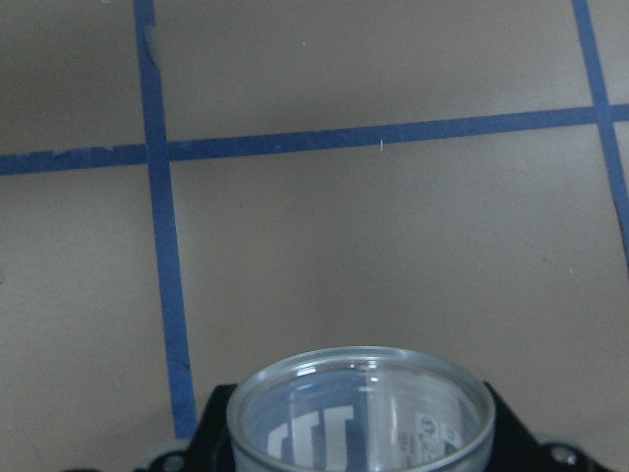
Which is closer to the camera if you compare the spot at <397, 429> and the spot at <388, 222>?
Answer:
The spot at <397, 429> is the nearer one.
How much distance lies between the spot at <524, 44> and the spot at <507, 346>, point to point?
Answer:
Roughly 16.6 cm in a straight line.
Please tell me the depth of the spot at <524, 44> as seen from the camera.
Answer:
Looks like 25.4 cm.
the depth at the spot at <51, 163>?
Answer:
It's 21.2 cm away.
